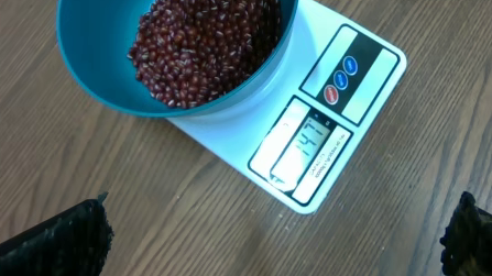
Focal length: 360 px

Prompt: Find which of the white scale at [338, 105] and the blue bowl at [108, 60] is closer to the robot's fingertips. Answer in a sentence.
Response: Of the white scale at [338, 105] and the blue bowl at [108, 60], the fingers are closer to the white scale.

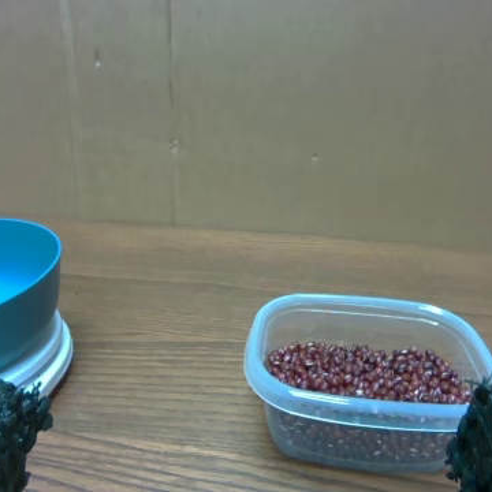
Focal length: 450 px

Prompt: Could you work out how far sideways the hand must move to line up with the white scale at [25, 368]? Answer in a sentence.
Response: The sideways correction needed to align the end effector with the white scale at [25, 368] is 16.1 centimeters left.

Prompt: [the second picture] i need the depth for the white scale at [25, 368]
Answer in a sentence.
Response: Along the camera's viewing axis, the white scale at [25, 368] is 31.0 centimeters out.

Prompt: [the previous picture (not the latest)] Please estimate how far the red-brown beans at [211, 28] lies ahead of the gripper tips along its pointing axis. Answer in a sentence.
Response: Ignoring sideways offset, the red-brown beans at [211, 28] are ahead of the fingertips along the gripper's axis by 19.2 centimeters.

